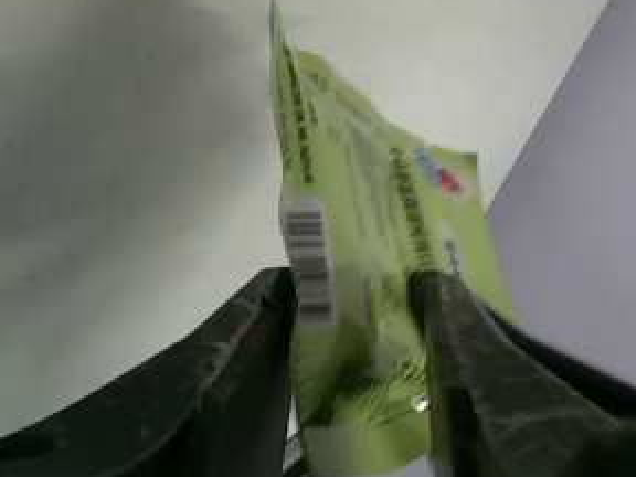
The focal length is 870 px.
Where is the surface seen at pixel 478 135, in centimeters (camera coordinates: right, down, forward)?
(8.8, -5.6, 46.6)

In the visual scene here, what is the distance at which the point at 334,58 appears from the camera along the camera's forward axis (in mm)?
252

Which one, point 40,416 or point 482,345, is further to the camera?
point 40,416

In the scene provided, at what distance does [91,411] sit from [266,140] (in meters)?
0.164

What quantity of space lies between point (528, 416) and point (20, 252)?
12.7cm

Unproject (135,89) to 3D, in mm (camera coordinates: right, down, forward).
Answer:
(-37, -31, 179)

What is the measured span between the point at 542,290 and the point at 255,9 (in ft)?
1.790

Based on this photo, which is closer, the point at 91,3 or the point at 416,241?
the point at 91,3

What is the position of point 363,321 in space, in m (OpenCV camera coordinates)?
(0.008, 0.014, 0.149)

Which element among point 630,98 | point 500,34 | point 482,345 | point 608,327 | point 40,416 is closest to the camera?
point 482,345

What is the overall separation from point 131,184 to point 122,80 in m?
0.033

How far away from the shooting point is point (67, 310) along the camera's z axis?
0.689ft

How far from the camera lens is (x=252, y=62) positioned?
213 mm

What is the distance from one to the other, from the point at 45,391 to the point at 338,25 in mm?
124

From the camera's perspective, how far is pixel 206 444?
0.081m

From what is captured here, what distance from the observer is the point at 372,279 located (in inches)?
6.17

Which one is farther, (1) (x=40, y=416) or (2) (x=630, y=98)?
(2) (x=630, y=98)

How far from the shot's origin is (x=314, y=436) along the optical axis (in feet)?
0.477

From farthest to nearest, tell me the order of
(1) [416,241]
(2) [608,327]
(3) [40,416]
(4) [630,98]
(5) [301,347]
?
(2) [608,327] → (4) [630,98] → (3) [40,416] → (1) [416,241] → (5) [301,347]

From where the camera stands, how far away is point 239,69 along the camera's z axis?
0.688 feet

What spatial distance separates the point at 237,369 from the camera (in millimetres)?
100

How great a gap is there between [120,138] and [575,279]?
560 mm

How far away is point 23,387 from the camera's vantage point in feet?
0.702
